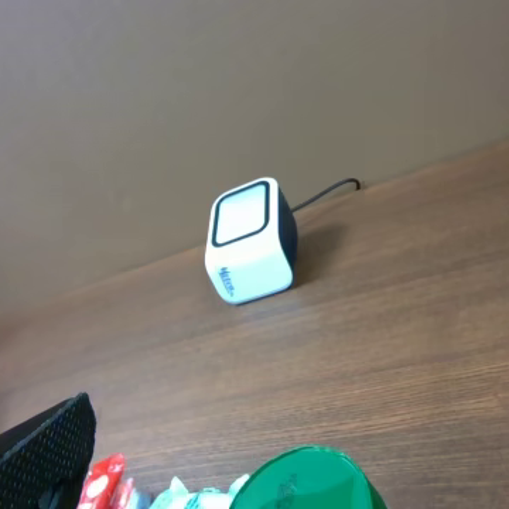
Q: So that the arms' paths don't cross, which object should the left-hand arm in the image handle, the green lid at (311, 480) or the package at (103, 475)?
[A] the package [B] the green lid
A: [A]
Q: If a robot cleared objects in order of distance from the camera, nearest first, would the green lid at (311, 480) be cleared before the package at (103, 475)?
[A] no [B] yes
A: [B]
Q: To put the package at (103, 475) at the image centre by turning the camera, should the camera turn right or left?
[A] right [B] left
A: [B]
